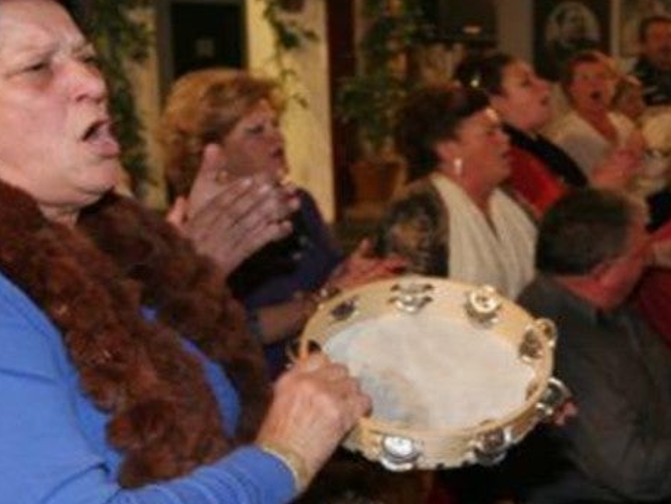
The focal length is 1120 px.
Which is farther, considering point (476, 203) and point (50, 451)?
point (476, 203)

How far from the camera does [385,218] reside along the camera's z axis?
3234 mm

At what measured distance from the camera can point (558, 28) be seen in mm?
9795

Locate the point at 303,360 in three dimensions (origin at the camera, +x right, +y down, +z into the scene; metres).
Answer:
(-0.04, 0.12, 1.28)

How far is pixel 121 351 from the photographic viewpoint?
1160 mm

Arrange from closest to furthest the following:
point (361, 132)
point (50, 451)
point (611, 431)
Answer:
point (50, 451) → point (611, 431) → point (361, 132)

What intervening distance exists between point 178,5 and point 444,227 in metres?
7.10

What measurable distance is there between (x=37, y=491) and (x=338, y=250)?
2337 mm

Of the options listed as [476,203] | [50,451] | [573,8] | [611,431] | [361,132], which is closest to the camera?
[50,451]

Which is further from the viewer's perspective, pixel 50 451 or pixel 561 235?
pixel 561 235

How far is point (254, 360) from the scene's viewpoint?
1450 mm

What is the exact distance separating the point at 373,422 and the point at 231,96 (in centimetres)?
168

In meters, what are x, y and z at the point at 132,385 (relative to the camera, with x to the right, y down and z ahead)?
(-0.20, 0.13, 1.15)

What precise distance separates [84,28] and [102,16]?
5.99m

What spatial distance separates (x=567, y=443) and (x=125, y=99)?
17.2 feet

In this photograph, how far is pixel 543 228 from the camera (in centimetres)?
270

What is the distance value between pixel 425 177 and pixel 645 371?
97 centimetres

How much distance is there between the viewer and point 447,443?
1385 mm

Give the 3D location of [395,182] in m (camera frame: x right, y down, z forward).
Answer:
(0.37, -0.42, 6.86)

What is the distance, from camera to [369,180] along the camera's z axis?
6.75m

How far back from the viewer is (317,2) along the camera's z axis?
656 centimetres

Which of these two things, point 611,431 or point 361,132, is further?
point 361,132

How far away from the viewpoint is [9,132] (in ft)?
3.82
